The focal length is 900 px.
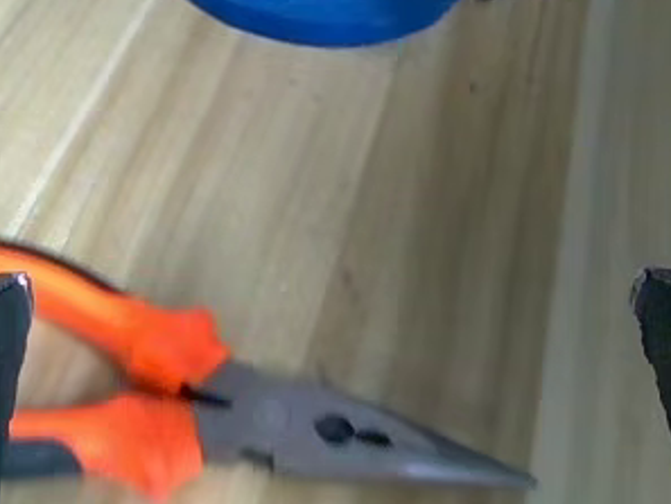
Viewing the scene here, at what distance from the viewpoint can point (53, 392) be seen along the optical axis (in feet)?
0.653

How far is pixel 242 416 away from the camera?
19.2 centimetres

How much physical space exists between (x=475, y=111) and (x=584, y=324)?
7.2 centimetres

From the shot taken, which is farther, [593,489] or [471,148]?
[471,148]

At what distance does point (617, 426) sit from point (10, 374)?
0.162 metres

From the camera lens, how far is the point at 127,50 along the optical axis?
0.258 meters

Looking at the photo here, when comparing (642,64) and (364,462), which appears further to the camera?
(642,64)

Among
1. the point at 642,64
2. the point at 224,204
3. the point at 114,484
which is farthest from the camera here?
the point at 642,64

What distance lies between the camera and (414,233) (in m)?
0.238

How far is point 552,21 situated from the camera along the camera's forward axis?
0.296 m

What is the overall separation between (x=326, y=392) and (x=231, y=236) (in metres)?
0.052

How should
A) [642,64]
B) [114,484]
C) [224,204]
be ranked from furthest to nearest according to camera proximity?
[642,64] → [224,204] → [114,484]

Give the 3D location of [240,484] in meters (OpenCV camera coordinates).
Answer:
(-0.021, 0.050, 0.192)

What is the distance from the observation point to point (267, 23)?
26.8 cm

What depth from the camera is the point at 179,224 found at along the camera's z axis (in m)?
0.226

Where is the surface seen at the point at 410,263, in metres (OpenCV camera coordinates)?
(0.019, 0.003, 0.232)

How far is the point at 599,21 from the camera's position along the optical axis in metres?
0.300

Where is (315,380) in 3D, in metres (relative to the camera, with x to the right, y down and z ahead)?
(-0.005, 0.030, 0.209)

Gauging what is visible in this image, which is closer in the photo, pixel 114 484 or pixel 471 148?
pixel 114 484

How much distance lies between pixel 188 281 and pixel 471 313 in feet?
0.232

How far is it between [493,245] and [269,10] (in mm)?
98

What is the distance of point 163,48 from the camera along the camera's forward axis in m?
0.261

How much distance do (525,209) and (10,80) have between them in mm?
148
